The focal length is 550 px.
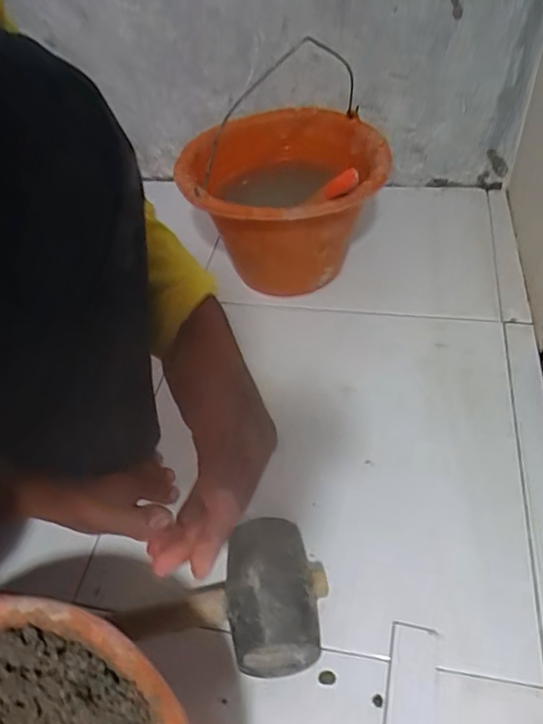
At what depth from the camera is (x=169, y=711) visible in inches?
10.56

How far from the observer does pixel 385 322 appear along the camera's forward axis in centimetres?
70.2

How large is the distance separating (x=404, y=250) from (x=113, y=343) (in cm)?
79.8

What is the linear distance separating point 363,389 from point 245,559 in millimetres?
265

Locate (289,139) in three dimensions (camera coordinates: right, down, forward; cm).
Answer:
(2.5, -31.6, 77.5)

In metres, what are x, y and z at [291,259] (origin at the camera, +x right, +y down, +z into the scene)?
(0.026, -0.131, 0.696)

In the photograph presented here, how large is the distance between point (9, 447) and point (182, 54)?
676mm

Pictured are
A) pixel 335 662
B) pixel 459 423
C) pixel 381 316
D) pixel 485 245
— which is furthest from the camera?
pixel 485 245

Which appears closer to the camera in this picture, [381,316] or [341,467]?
[341,467]

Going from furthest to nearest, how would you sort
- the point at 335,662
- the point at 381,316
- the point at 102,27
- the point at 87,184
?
the point at 102,27
the point at 381,316
the point at 335,662
the point at 87,184

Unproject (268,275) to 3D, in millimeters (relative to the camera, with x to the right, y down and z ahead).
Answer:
(-4, -120, 751)

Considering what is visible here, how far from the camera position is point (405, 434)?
1.977 ft

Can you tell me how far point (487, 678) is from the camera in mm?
433

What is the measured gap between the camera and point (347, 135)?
2.398ft

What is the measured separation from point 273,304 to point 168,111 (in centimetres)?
40.2

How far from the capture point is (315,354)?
0.675 m

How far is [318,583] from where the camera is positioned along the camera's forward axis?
44.3 centimetres

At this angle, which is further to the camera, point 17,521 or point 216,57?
point 216,57

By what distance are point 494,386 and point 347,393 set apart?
0.176m

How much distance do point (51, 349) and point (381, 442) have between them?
0.344 metres

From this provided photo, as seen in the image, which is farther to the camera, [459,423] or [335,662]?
[459,423]

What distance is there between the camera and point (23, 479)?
51.3 cm

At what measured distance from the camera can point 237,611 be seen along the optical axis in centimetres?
42.0
